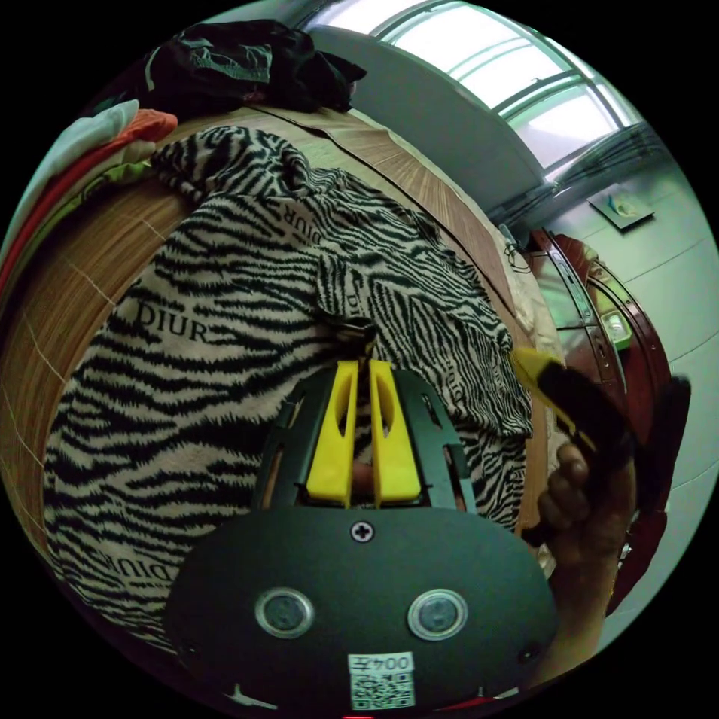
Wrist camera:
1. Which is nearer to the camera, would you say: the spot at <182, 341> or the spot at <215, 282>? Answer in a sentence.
Looking at the spot at <182, 341> and the spot at <215, 282>, the camera sits closer to the spot at <182, 341>.
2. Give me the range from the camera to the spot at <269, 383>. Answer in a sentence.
Looking through the camera, the spot at <269, 383> is about 7.6 inches away.
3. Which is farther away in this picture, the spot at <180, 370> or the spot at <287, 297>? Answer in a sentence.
Depth comparison of the spot at <180, 370> and the spot at <287, 297>: the farther is the spot at <287, 297>.
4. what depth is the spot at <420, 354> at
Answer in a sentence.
The z-distance from the camera to the spot at <420, 354> is 12.5 inches.
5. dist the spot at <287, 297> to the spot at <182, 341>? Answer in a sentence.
distance from the spot at <287, 297> to the spot at <182, 341> is roughly 4.9 inches
